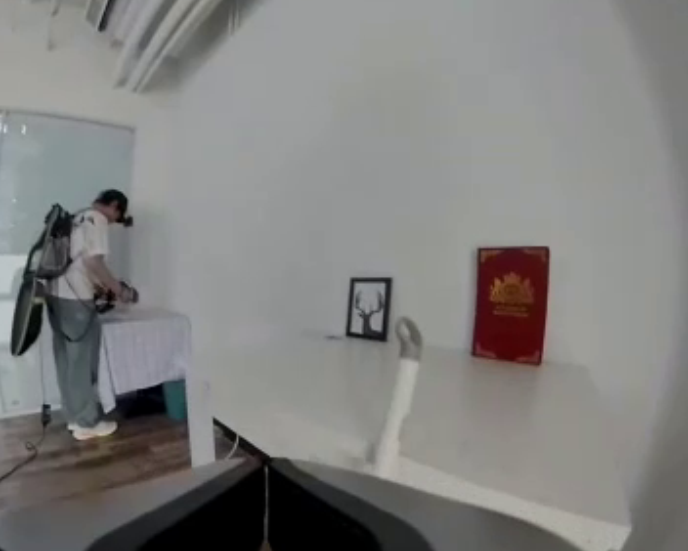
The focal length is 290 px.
Tell me whether pixel (309, 235) is closer to the camera than pixel (239, 327).
[A] Yes
[B] No
Answer: A
What depth would a depth sensor at the camera report for pixel (247, 198)?
[A] 260.8 in
[B] 120.2 in
[C] 55.4 in
Answer: C
Depth reading at pixel (493, 139)?
[A] 10.3 in
[B] 17.5 in
[C] 29.9 in
Answer: C
